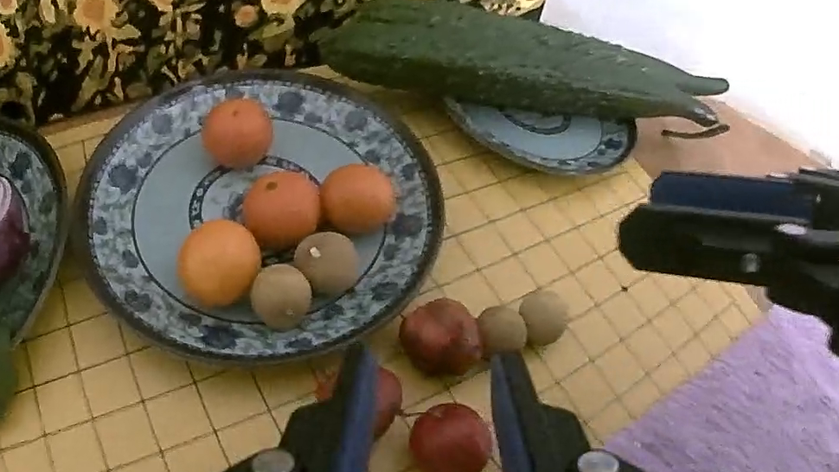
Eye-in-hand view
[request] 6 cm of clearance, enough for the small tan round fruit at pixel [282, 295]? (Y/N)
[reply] Y
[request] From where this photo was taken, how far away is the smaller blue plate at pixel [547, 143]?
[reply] 32.7 cm
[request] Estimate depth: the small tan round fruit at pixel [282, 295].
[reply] 19.7 cm
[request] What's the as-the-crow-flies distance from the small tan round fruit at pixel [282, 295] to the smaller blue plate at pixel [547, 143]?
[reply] 20.1 cm
